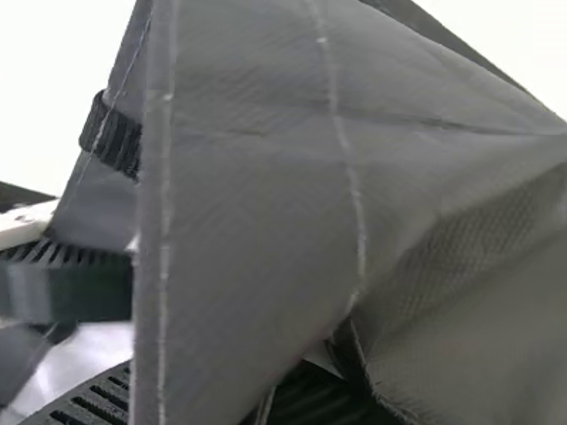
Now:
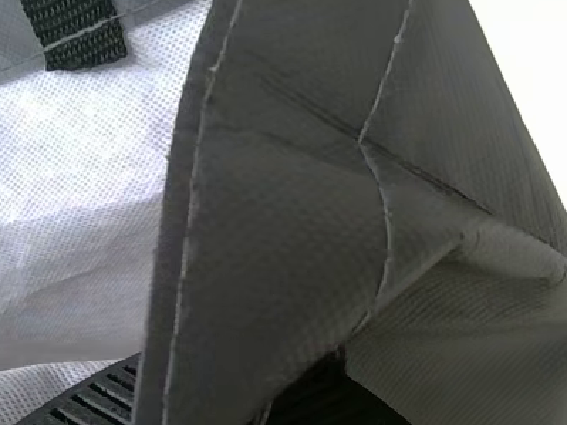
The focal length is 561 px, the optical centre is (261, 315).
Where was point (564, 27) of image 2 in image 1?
out of view
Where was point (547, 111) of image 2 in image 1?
out of view
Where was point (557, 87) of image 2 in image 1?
out of view
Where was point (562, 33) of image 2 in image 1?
out of view
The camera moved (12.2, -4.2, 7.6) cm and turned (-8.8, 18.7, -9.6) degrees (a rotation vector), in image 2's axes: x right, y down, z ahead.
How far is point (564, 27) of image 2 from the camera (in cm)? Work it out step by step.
In image 1: out of view, so can't triangulate
Estimated depth ≈ 30.0 cm
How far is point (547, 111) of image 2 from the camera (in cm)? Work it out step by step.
In image 1: out of view, so can't triangulate
Estimated depth ≈ 34.1 cm
